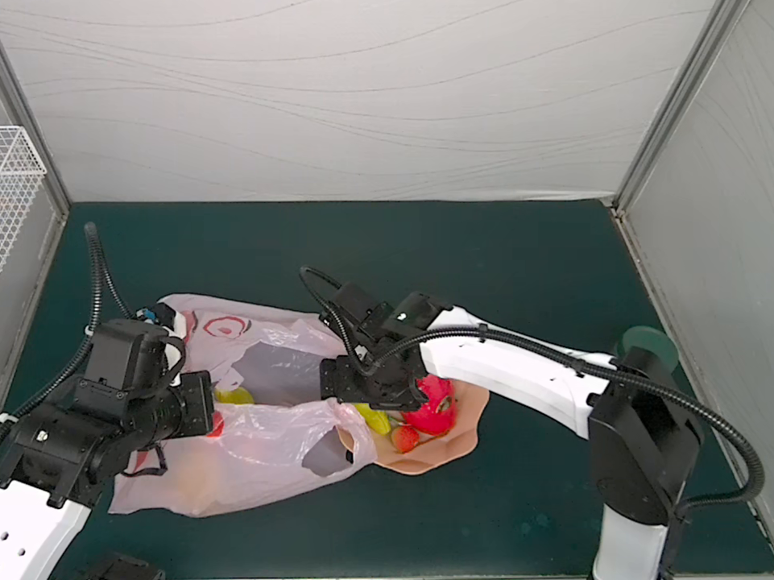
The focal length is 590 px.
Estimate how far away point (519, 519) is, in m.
0.838
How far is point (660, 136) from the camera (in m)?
1.131
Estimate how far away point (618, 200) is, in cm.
127.0
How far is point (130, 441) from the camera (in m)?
0.513
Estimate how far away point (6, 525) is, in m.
0.438
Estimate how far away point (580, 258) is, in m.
1.171
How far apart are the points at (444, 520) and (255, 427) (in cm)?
32.4
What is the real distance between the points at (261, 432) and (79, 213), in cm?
75.1
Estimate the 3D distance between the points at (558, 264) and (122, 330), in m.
0.897
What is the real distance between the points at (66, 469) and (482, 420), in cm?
61.2
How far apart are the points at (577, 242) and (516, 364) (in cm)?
75.6
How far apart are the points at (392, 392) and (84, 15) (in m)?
0.771
